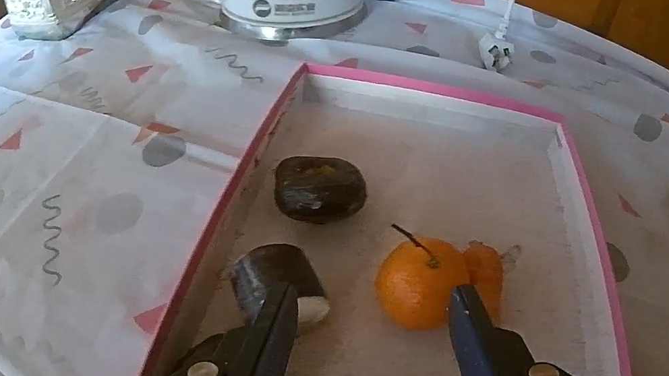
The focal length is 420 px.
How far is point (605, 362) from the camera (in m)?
0.153
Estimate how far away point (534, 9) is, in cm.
43.9
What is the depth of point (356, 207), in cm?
20.1
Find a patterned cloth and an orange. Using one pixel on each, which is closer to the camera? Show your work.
Patterned cloth: pixel (23, 211), depth ≈ 19.2 cm
Orange: pixel (417, 277), depth ≈ 15.9 cm
Compare the depths: 15.9 < 19.2
Closer: orange
